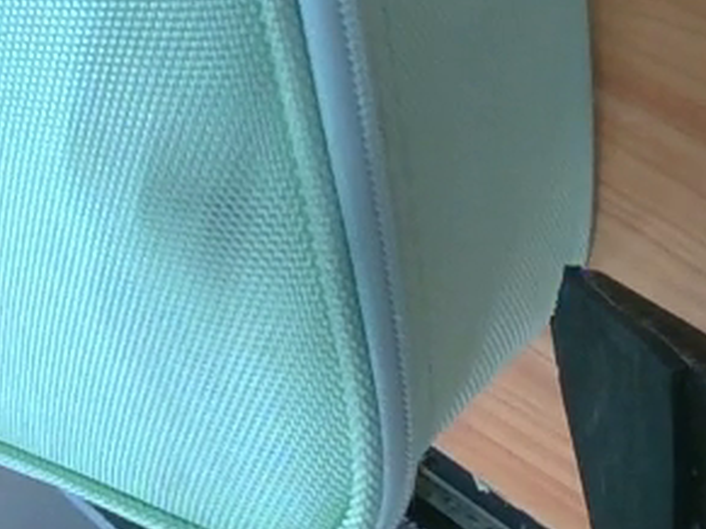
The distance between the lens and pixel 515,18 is 7.2 inches.
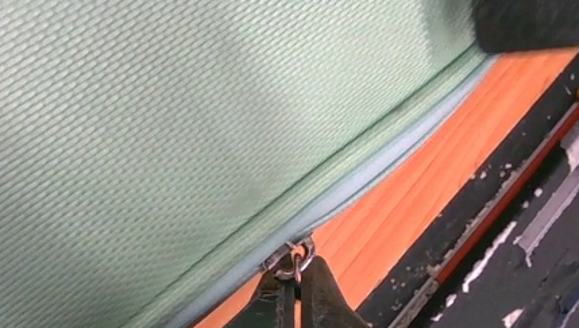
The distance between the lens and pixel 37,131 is 7.0 inches.
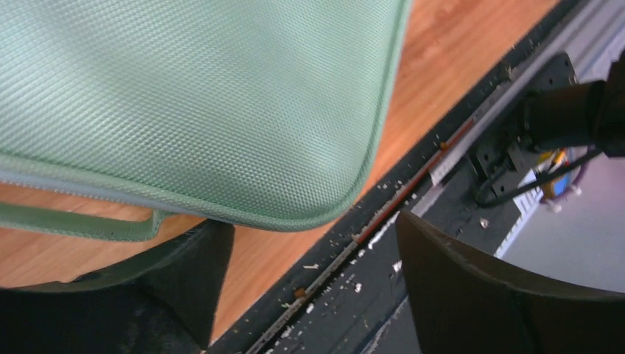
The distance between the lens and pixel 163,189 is 4.2 inches.
